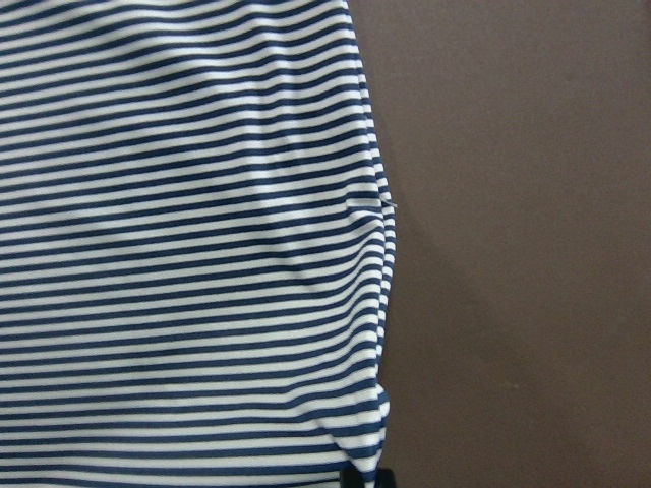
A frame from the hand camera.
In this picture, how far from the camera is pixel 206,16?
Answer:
around 0.208m
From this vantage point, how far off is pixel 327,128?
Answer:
around 0.199m
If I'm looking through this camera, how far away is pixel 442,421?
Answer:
around 0.197m
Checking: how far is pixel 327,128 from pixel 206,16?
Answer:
around 0.075m
